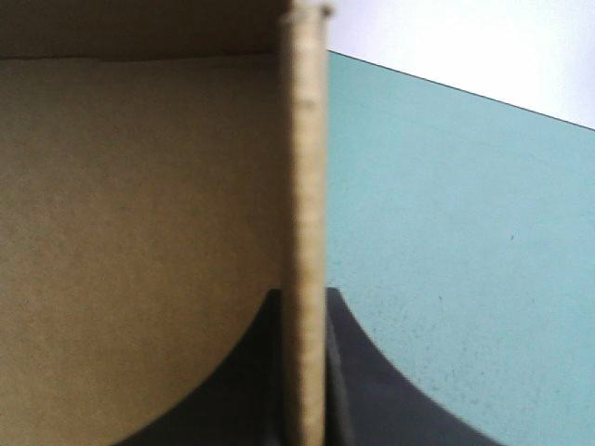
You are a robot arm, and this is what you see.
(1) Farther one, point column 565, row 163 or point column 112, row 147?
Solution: Point column 565, row 163.
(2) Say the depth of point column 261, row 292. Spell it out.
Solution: One hundred sixty-seven millimetres.
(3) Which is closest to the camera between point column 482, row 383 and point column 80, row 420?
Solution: Point column 80, row 420.
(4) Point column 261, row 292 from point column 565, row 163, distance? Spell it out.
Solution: Three hundred eighty-six millimetres.
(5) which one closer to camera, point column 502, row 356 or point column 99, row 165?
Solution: Point column 99, row 165.
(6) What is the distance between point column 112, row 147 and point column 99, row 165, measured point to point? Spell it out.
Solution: Eight millimetres.
